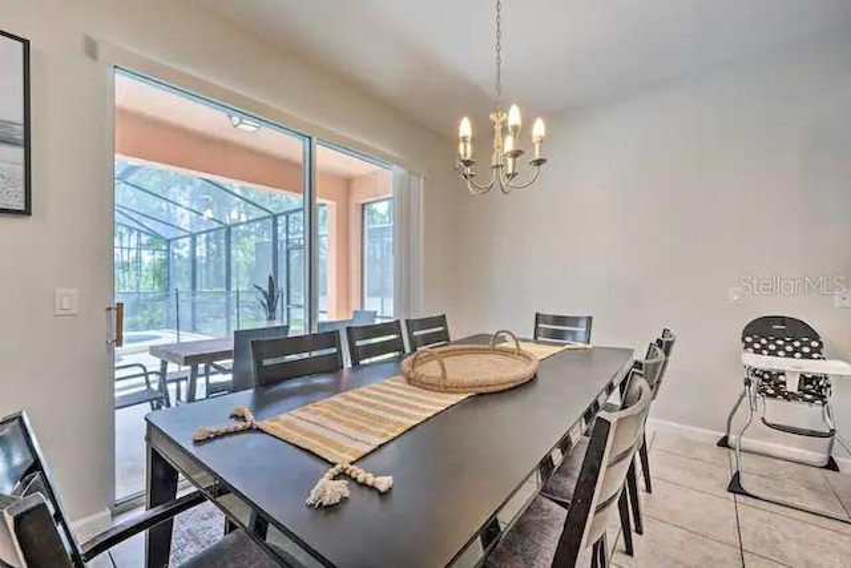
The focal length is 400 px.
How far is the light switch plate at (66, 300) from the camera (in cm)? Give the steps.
Edges: (66, 288), (66, 315)
Real size ≈ 12.0 cm
Size in the image = 315 - 288 = 27 px
Distance from the camera = focal length * real size / size in the image = 400 * 12.0 / 27 = 177.8 cm
